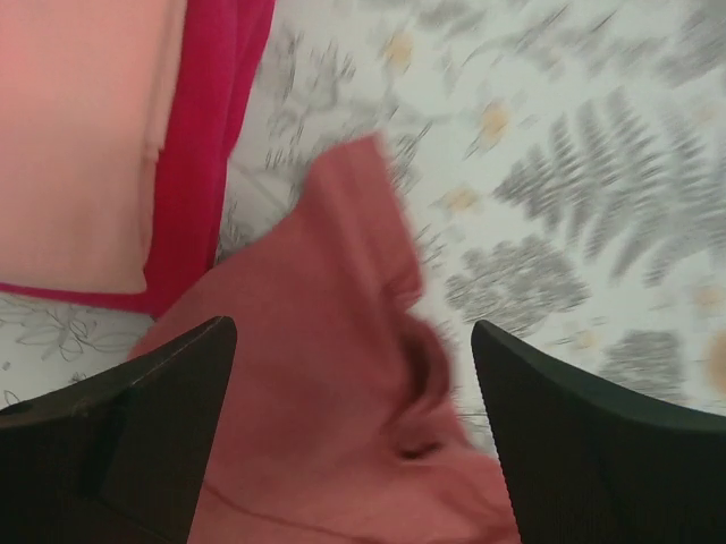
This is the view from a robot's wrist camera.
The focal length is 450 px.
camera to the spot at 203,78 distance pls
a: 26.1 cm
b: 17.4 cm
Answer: b
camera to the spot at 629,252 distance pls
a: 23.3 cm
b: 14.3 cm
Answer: a
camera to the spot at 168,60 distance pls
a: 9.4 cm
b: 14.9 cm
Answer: b
